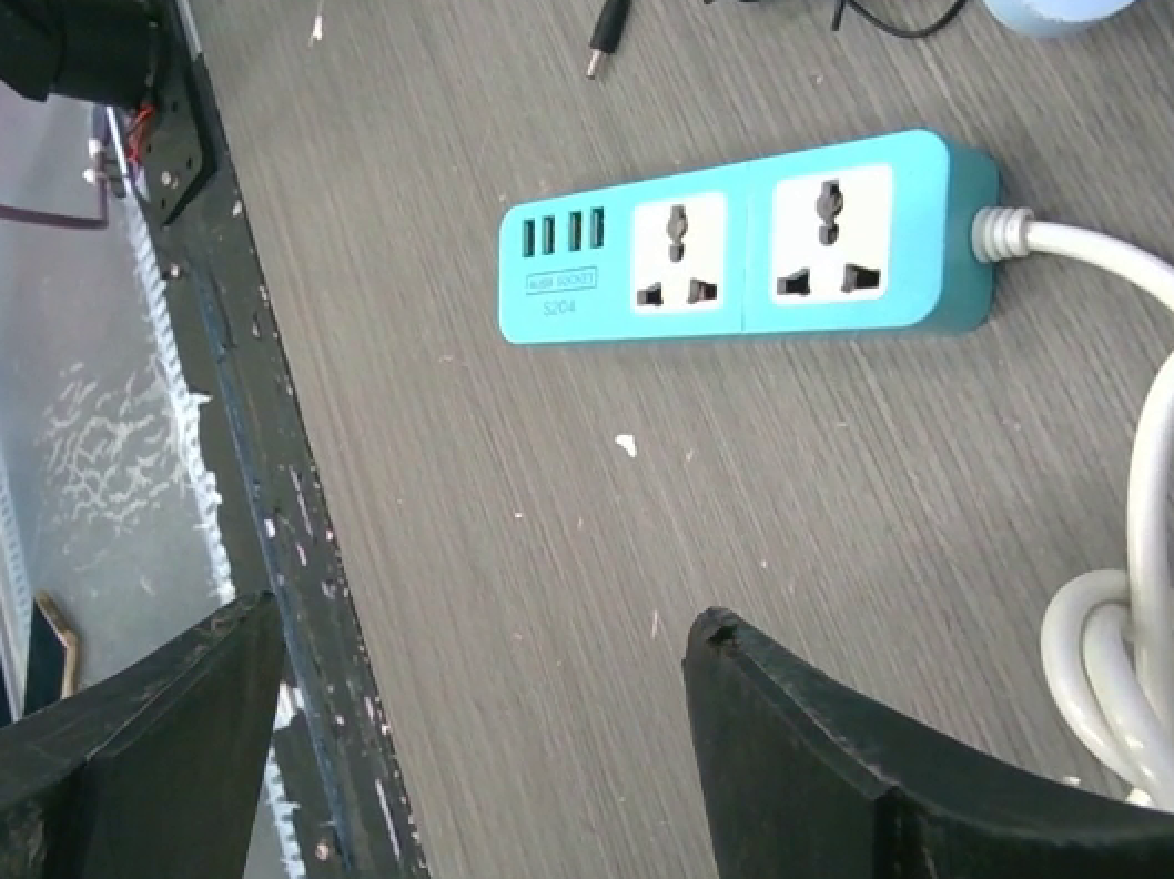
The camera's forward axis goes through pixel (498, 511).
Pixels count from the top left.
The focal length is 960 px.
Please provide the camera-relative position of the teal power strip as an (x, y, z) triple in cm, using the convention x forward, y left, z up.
(25.8, -8.3, 7.2)
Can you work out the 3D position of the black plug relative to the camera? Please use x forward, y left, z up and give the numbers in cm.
(33.3, -3.9, 17.1)
